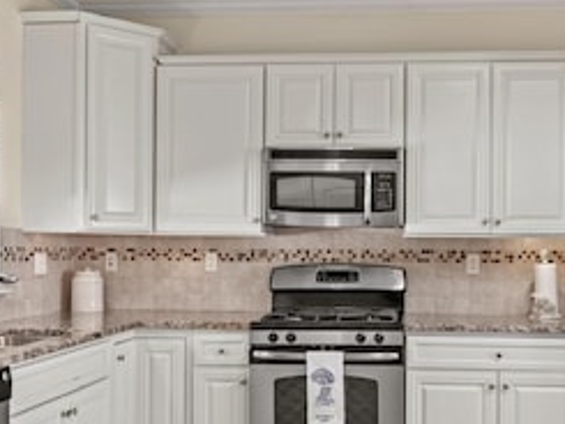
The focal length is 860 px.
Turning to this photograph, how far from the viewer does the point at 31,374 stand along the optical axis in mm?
3149

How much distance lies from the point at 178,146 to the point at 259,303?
39.0 inches

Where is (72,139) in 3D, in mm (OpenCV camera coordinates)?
(-1046, -359, 4448)

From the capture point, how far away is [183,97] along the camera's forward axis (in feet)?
15.4

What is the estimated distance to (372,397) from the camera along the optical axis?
4.11 m

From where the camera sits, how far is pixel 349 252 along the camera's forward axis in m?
4.84

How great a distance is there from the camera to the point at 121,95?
4580 millimetres

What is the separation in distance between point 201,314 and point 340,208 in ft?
3.24

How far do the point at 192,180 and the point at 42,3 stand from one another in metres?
1.22

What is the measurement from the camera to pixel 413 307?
4745 mm

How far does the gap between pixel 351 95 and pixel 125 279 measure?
1.69 meters

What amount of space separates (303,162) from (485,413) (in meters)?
1.59

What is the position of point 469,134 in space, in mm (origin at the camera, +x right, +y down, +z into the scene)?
(979, -400, 4430)

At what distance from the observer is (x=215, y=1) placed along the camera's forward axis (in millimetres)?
4986

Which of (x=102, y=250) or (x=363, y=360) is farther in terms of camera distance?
(x=102, y=250)

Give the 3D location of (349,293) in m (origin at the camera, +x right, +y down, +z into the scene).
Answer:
(0.38, 0.46, 4.71)

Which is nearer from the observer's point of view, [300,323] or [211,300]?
[300,323]

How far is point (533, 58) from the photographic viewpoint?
4.39 metres

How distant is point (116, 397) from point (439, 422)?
1559 millimetres

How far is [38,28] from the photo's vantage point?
14.8ft
